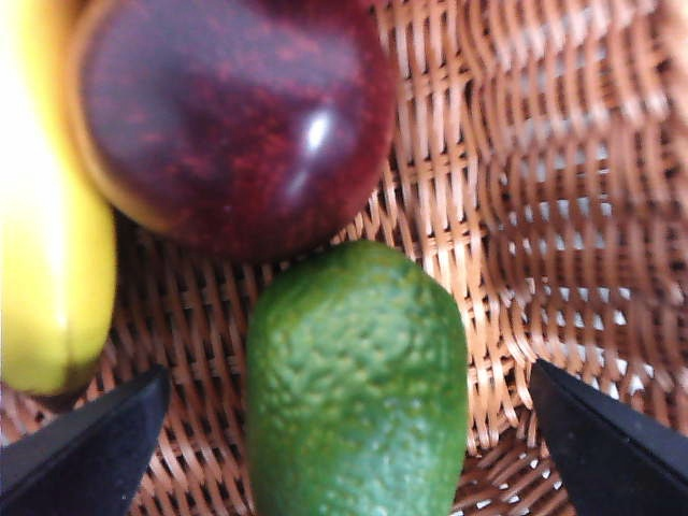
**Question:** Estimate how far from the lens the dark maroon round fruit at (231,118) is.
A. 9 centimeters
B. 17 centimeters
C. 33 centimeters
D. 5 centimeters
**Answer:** A.

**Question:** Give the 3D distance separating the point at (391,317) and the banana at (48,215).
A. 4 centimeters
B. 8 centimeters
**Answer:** B.

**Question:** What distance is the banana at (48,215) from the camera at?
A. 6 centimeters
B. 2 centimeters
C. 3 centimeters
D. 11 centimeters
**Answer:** D.

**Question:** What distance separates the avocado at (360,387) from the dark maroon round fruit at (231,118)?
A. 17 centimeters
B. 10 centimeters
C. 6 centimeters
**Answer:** C.

